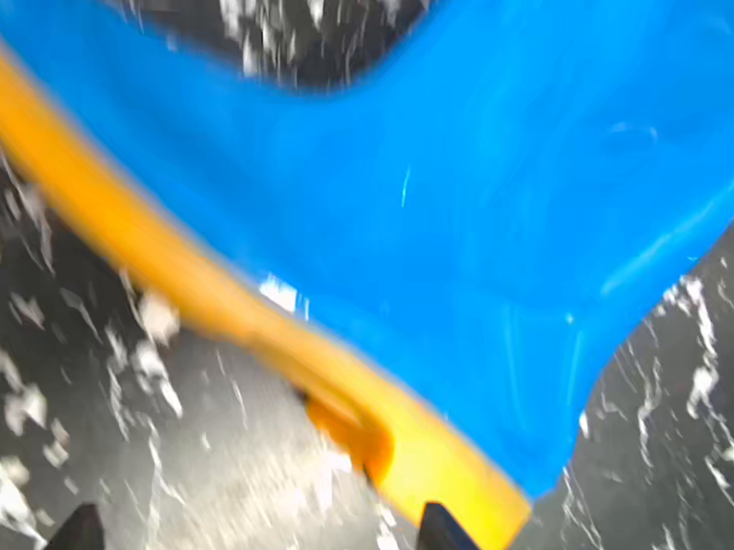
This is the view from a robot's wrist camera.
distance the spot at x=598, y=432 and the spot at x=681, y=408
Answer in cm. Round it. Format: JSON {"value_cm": 4}
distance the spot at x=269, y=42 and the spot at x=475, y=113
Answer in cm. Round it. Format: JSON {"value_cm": 9}
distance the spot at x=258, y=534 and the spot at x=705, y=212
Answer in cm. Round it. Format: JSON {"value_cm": 21}
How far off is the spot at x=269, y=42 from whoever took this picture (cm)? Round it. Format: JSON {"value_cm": 20}
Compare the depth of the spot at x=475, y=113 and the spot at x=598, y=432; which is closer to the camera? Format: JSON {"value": "spot at x=475, y=113"}
